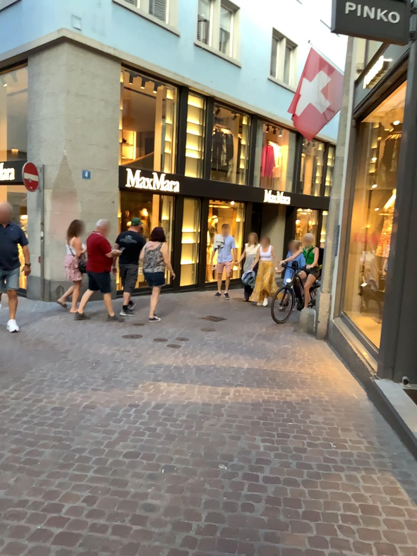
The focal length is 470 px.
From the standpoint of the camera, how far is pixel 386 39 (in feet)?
12.4

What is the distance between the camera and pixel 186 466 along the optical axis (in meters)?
2.73

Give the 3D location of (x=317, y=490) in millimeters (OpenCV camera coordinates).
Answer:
(594, 1187, 2523)

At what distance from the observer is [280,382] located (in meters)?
4.53

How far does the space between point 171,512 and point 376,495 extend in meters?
1.11

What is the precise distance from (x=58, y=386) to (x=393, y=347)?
2.93 metres

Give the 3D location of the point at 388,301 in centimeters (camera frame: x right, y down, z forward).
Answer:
(160, 27, 411)

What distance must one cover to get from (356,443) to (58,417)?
6.95 ft

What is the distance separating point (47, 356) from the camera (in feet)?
16.3

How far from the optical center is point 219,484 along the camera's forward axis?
100 inches

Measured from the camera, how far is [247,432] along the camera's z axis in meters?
3.29

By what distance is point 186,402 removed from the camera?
387cm

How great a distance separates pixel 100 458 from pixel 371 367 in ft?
9.39

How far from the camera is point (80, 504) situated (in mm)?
2305

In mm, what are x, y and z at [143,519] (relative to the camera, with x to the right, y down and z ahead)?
(-306, 1175, 2211)

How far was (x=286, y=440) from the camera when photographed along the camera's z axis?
317cm
